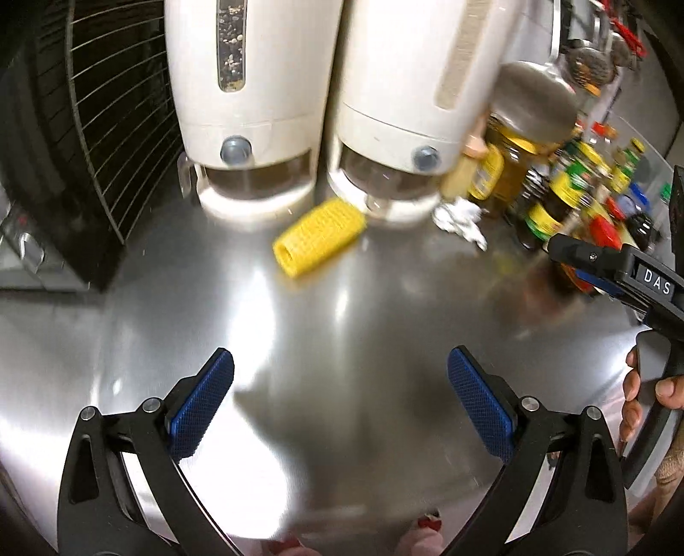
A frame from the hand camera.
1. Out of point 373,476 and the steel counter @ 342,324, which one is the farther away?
The steel counter @ 342,324 is deeper.
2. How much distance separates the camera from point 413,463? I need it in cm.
16.1 centimetres, roughly.
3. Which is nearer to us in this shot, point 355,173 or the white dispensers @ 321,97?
The white dispensers @ 321,97 sits closer.
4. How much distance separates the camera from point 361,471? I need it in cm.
Point 361,471 sits about 15.5 centimetres away.
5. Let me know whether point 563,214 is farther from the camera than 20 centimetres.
yep
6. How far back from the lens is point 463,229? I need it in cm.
It's about 30.1 centimetres away.
